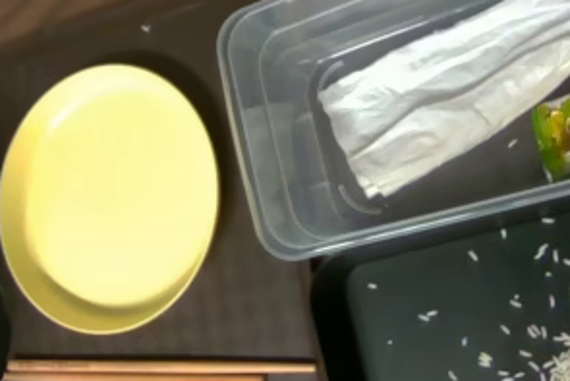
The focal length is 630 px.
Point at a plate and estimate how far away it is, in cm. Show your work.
Pixel: (107, 190)
Edges: (108, 66), (108, 333)
Size in the image = 333 − 66 = 267 px
Actual size ≈ 18.7 cm
Distance from the camera = focal length × actual size ÷ size in the image = 630 × 18.7 ÷ 267 = 44.1 cm
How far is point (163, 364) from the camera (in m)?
0.420
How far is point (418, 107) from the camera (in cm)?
37.6
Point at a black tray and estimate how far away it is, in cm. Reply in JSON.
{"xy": [395, 352], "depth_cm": 37.3}
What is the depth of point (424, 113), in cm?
36.4
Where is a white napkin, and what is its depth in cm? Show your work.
Pixel: (416, 107)
Edges: (481, 11), (532, 105)
Size in the image = √((532 − 481)² + (105 − 11)²) = 107 px
Actual size ≈ 6.1 cm
Distance from the camera = focal length × actual size ÷ size in the image = 630 × 6.1 ÷ 107 = 35.9 cm
